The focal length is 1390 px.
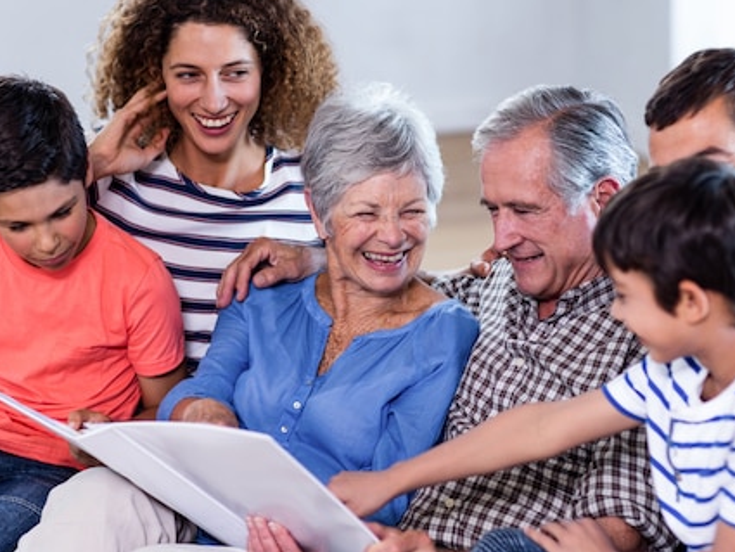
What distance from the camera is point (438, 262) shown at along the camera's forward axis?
4.85 meters

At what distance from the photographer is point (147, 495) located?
2091 millimetres

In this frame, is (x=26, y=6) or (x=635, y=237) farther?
(x=26, y=6)

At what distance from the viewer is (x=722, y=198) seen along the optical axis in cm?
148

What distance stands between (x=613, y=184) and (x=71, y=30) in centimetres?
460

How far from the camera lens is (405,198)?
2.11 m

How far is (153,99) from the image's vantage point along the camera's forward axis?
2.57 m

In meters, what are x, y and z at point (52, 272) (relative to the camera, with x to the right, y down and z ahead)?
(-0.52, -0.01, 2.31)

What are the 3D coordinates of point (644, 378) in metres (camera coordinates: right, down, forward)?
(0.33, 0.12, 1.68)

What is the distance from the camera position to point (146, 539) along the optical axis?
81.2 inches

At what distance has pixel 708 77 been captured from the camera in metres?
1.72

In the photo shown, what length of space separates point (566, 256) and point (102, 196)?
94 cm

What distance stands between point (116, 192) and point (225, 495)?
83 centimetres

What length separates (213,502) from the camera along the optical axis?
6.33 feet

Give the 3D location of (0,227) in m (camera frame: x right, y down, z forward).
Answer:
(-0.57, -0.08, 2.19)

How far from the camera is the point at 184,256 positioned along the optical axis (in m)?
2.51

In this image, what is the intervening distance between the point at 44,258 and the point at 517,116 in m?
0.77

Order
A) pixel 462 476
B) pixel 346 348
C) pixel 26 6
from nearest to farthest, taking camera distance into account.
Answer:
pixel 462 476
pixel 346 348
pixel 26 6

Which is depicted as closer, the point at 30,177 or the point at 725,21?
the point at 30,177

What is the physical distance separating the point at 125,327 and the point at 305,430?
371mm

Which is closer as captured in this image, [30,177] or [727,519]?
[727,519]

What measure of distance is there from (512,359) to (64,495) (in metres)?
0.69

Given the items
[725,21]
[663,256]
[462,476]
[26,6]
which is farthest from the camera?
[26,6]
